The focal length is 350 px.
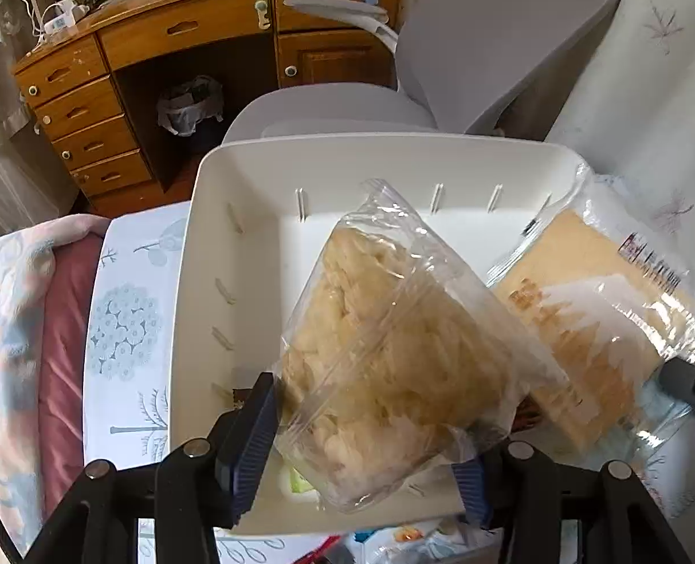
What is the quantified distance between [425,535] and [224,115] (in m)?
1.522

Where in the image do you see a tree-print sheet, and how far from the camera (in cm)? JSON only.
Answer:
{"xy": [133, 317], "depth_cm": 26.3}

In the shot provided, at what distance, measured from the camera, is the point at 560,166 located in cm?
26.6

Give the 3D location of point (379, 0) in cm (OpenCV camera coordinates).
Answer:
(8.0, -75.7, 72.2)

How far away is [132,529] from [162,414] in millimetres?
200

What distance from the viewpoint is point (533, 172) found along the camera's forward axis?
0.280 m

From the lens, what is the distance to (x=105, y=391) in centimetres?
23.0

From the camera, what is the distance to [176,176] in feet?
4.084

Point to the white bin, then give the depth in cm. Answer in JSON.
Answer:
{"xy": [219, 225], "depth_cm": 25.1}

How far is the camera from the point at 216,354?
0.716 feet

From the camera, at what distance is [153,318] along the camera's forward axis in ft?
0.865

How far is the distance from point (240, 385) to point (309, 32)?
950 mm

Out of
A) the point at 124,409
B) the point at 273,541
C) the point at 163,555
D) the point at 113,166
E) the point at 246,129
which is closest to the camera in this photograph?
the point at 163,555

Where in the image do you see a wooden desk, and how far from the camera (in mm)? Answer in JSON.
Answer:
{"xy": [196, 36], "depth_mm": 719}

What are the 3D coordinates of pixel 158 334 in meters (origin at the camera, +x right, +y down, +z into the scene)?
(-0.155, 0.042, 0.257)

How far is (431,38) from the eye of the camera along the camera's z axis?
1.756 ft

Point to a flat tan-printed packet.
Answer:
(585,317)

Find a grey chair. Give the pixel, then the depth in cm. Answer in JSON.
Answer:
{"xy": [499, 31], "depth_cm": 36.7}

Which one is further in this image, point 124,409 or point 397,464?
point 124,409

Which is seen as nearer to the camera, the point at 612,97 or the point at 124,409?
the point at 124,409

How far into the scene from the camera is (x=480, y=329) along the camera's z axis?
73 mm

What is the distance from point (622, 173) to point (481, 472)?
519 millimetres
